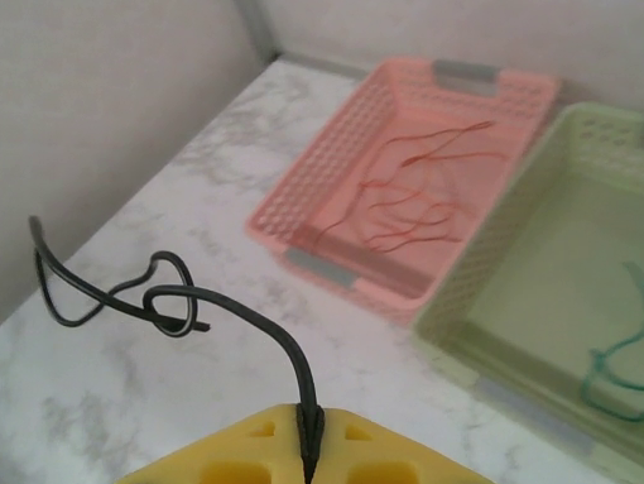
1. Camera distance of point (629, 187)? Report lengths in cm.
roughly 49.8cm
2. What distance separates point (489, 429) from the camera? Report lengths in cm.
roughly 41.1cm
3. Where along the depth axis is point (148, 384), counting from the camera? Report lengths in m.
roughly 0.527m
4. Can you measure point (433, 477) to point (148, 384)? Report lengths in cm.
roughly 51.7cm
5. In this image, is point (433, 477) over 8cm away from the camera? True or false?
false
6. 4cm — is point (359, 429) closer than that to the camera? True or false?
false
